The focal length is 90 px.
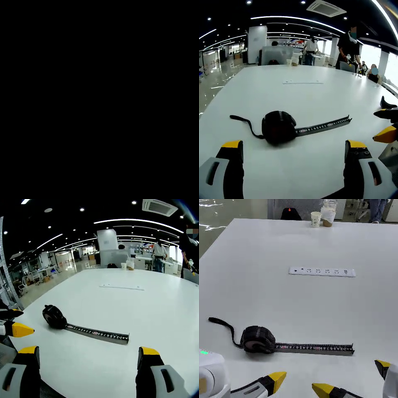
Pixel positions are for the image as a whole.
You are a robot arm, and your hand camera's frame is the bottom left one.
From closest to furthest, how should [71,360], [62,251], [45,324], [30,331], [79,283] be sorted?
1. [30,331]
2. [71,360]
3. [45,324]
4. [79,283]
5. [62,251]

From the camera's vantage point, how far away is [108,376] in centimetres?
14.3

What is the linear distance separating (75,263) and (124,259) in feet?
13.957

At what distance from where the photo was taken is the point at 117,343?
0.225 metres

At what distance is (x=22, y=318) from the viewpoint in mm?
367

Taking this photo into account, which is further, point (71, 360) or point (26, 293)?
point (26, 293)

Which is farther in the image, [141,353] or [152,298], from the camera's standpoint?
[152,298]

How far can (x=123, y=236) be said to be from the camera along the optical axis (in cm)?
465.6

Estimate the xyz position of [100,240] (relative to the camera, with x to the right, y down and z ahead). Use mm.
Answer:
(163, -3373, 4324)

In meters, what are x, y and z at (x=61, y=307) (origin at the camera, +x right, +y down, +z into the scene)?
(-0.195, 0.044, 0.416)

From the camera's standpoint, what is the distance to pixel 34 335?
0.859 feet

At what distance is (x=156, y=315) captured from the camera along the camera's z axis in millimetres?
298

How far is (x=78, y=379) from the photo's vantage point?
13.8cm

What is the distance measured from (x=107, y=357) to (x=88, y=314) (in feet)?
0.638

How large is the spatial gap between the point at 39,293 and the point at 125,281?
3.095 m

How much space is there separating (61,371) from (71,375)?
0.096 feet

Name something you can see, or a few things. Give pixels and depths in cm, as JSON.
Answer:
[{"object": "blade", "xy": [98, 333], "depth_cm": 25.4}]

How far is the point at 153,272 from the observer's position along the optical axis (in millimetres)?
814
